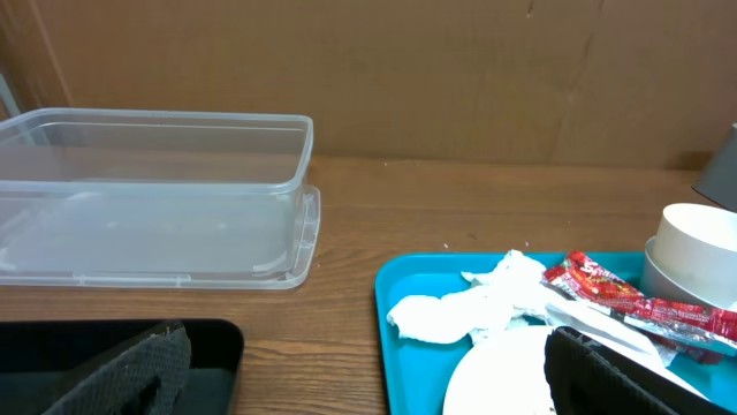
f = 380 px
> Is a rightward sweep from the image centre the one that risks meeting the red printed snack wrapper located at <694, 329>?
yes
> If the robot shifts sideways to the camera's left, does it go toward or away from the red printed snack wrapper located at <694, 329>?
away from
